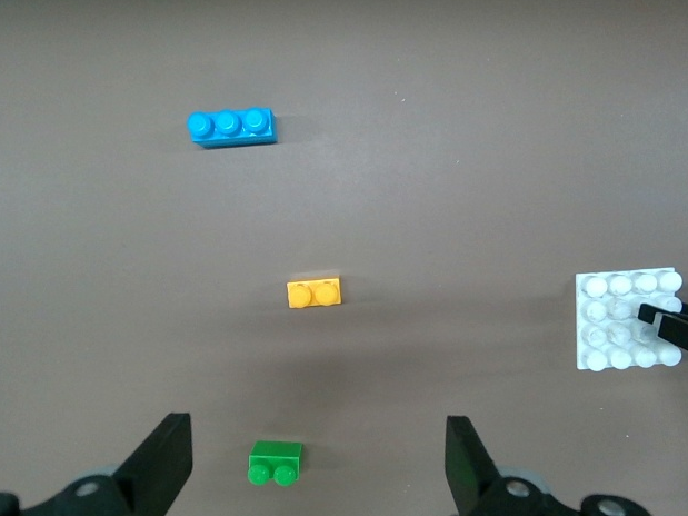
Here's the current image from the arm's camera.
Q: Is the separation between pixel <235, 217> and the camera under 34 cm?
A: no
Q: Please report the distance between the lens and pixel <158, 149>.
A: 53.3 cm
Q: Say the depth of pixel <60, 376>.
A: 56.2 cm
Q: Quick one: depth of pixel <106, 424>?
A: 56.9 cm
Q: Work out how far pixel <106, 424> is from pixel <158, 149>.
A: 36.7 cm
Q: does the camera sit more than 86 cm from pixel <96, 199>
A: no
